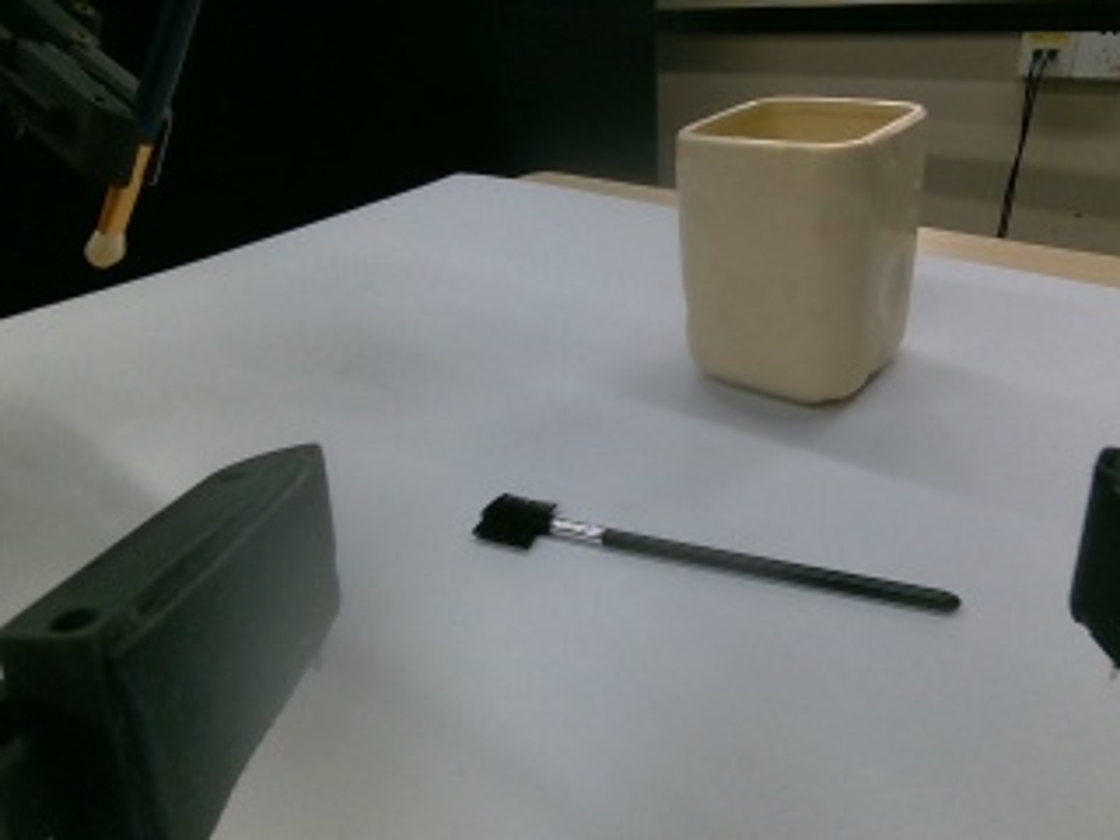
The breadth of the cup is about 10 cm.
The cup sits 27 cm from the camera.
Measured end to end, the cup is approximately 14 cm.
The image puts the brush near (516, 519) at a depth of 28 cm.
